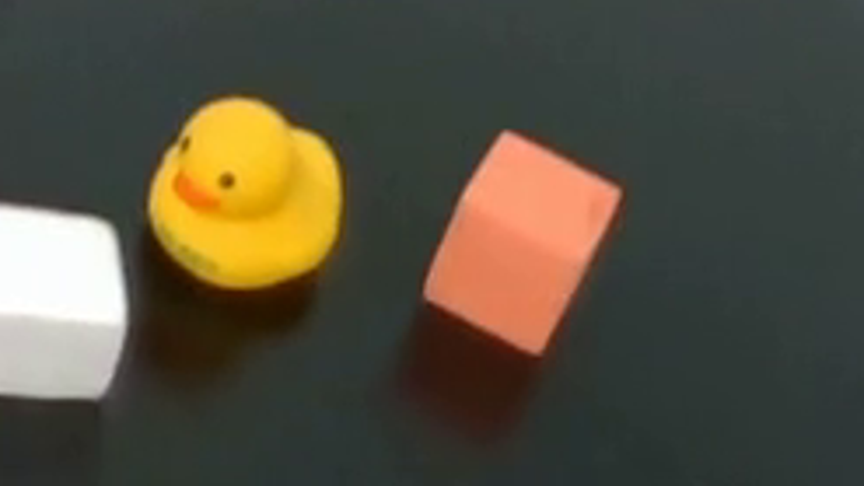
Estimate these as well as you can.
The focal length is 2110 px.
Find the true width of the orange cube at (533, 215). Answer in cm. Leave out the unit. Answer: 3.4
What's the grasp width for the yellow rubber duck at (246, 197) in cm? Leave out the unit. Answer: 4.4
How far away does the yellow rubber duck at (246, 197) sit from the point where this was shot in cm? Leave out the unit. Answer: 49.5
